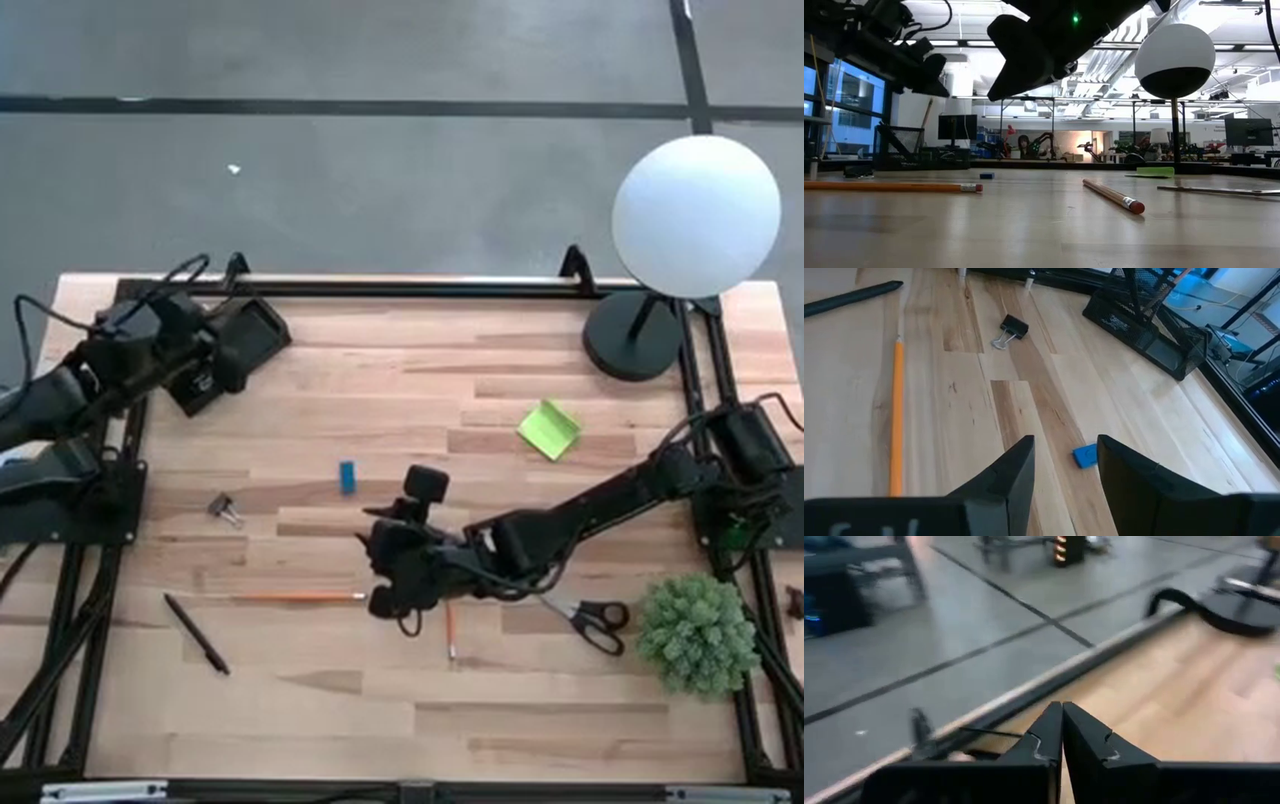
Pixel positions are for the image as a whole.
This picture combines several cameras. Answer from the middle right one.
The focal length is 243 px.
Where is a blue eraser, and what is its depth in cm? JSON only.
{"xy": [1085, 455], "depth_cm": 23.9}
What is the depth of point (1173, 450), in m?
0.299
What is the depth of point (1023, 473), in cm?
7.5
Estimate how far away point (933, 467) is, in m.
0.187
